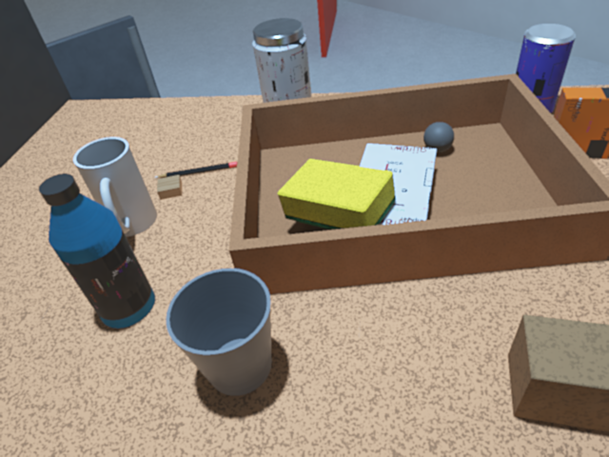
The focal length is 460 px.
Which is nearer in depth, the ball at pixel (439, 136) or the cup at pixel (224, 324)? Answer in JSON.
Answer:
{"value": "cup"}
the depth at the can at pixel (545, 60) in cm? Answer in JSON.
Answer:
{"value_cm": 64.8}
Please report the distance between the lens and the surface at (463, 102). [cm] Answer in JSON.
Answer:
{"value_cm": 68.2}
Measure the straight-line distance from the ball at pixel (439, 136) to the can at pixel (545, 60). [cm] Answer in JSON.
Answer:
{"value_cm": 18.7}
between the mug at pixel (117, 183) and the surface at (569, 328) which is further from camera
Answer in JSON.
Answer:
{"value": "mug at pixel (117, 183)"}
